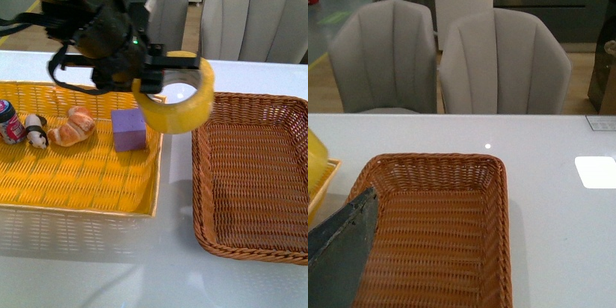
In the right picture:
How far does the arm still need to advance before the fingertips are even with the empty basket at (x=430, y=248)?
22.8 centimeters
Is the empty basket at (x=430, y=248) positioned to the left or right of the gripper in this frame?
Left
